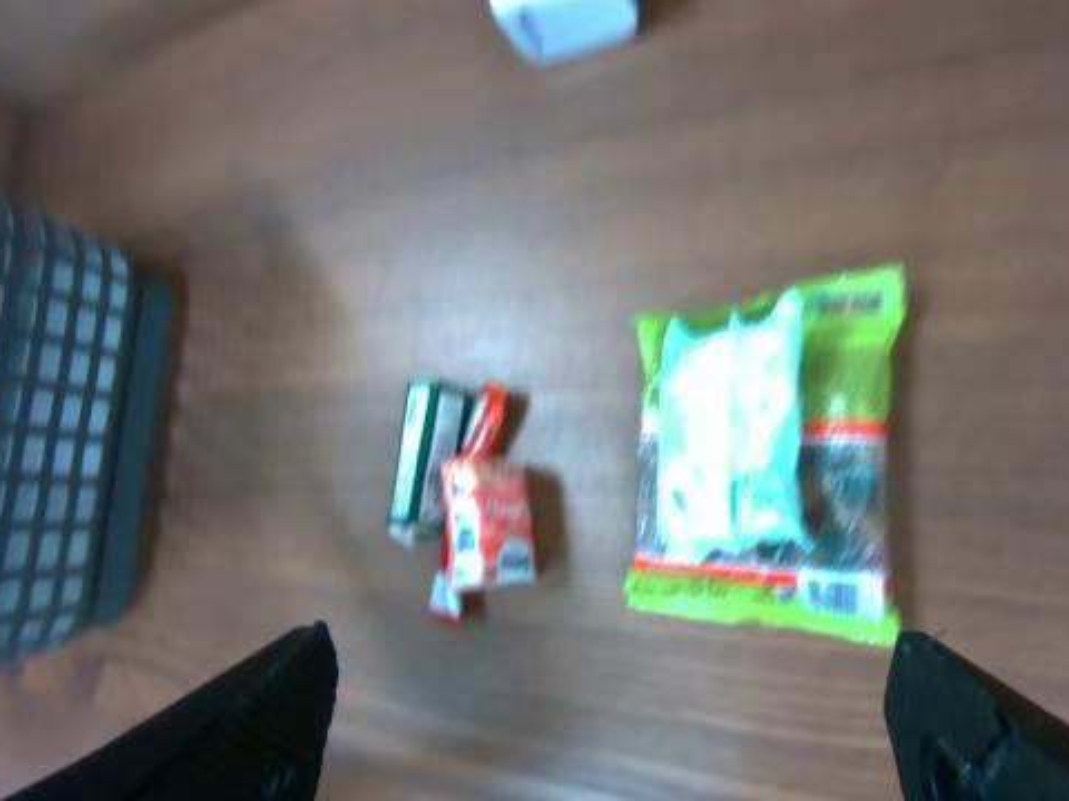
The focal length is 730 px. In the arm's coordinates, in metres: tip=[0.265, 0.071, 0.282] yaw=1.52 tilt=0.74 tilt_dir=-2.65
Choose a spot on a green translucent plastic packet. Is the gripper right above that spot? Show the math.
Green translucent plastic packet: at (807, 586)
Where the gripper would land: (860, 570)
Gap right in the picture ≈ -0.025 m
Gap up in the picture ≈ -0.008 m
Picture right, in the arm's axes = (cos(yaw), sin(yaw)) = (cos(1.52), sin(1.52)) = (0.051, 0.999)
Picture up, in the arm's axes = (-sin(yaw), cos(yaw)) = (-0.999, 0.051)
Move = gap right × picture right + gap up × picture up = -0.025 × (0.051, 0.999) + (-0.008) × (-0.999, 0.051) = (0.007, -0.025) m
Target = tip + move = (0.265, 0.071) + (0.007, -0.025) = (0.272, 0.046) m
Distance to move = √(0.007² + (-0.025)²) = 0.026 m
Lined up (within 0.02 m)? 0.026 ≥ 0.02, so no
